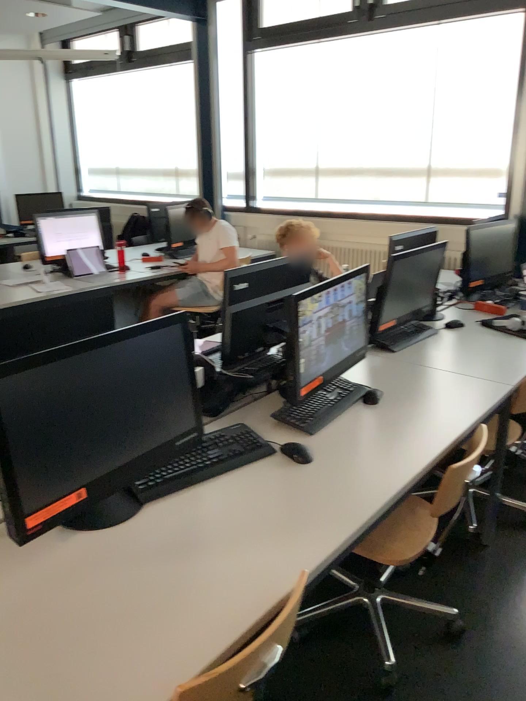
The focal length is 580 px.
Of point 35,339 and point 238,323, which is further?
point 238,323

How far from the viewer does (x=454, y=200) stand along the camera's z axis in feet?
15.6

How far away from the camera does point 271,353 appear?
6.56 feet

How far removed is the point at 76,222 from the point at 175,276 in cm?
93

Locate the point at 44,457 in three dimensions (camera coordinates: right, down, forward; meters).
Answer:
(-0.48, 0.25, 1.29)

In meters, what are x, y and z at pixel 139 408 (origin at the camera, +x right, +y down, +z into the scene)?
(-0.31, 0.17, 1.50)

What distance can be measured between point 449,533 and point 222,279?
148 cm

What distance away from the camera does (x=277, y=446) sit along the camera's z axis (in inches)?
71.6

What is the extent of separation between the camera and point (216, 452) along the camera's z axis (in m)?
1.75

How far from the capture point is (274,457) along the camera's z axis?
5.79ft

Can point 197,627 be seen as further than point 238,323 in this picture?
No

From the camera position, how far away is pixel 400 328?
2906 mm

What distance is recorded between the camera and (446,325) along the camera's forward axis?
311cm

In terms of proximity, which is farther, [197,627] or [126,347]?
[126,347]

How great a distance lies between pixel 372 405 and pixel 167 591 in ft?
3.73

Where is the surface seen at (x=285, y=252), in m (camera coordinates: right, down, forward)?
(0.10, -0.41, 2.63)

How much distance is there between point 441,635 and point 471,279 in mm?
2278

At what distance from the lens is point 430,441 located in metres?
1.87

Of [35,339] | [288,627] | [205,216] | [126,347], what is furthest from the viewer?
[205,216]

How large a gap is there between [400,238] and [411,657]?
6.02 feet

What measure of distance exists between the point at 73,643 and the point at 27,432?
43 cm

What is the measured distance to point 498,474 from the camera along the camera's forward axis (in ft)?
8.59

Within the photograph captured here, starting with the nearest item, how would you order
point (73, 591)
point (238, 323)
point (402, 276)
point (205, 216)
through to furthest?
1. point (73, 591)
2. point (238, 323)
3. point (402, 276)
4. point (205, 216)
